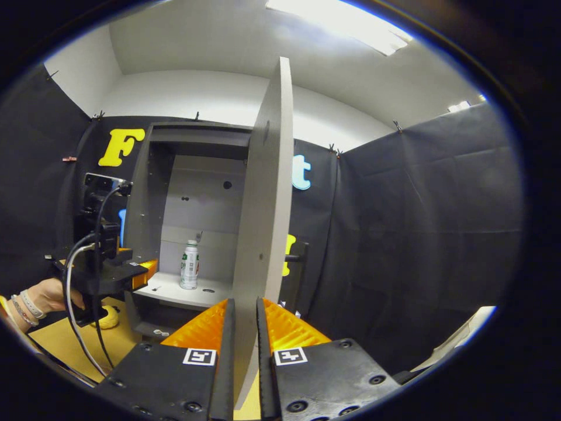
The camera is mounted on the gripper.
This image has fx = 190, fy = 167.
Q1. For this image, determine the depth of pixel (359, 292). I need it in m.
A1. 0.883 m

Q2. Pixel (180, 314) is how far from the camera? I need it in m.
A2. 0.569 m

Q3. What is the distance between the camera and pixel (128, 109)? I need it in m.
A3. 0.807 m

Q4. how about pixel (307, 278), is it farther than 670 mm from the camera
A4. yes

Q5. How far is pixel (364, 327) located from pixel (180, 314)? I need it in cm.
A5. 92.2 cm

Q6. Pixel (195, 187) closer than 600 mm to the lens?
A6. no

